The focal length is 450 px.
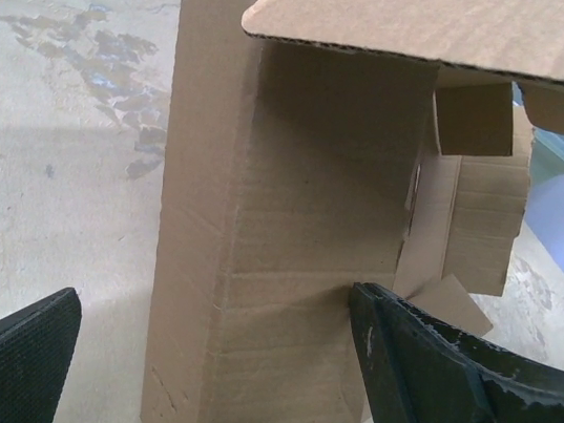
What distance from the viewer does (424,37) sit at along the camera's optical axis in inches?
3.21

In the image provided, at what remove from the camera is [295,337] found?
14.7 cm

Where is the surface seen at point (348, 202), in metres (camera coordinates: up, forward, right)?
(0.003, 0.142, 0.020)

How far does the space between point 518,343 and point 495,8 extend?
47.4cm

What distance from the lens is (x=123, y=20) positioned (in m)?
0.415

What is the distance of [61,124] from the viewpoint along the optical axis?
30.5 cm

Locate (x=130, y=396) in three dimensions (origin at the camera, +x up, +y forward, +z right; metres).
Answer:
(-0.097, 0.229, -0.080)

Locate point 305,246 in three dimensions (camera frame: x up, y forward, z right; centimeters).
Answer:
(-1.1, 13.9, 0.7)

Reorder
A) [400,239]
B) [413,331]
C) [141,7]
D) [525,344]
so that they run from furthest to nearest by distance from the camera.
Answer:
[525,344] > [141,7] > [400,239] > [413,331]

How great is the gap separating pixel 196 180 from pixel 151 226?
16.6 cm

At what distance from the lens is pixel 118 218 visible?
0.287 meters

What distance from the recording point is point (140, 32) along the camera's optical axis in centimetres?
42.1

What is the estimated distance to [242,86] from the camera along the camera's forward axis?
12.5 cm

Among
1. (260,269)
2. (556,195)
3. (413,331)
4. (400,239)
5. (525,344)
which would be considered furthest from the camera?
(556,195)

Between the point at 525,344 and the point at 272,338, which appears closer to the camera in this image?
the point at 272,338

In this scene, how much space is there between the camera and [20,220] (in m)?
0.249

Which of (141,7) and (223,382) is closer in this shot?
(223,382)

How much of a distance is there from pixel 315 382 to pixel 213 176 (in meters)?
0.079

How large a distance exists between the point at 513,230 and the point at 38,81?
0.373m

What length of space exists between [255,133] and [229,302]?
0.050 m

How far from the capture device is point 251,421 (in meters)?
0.148

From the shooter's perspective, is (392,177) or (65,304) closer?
(65,304)

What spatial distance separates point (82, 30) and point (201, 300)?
13.02 inches
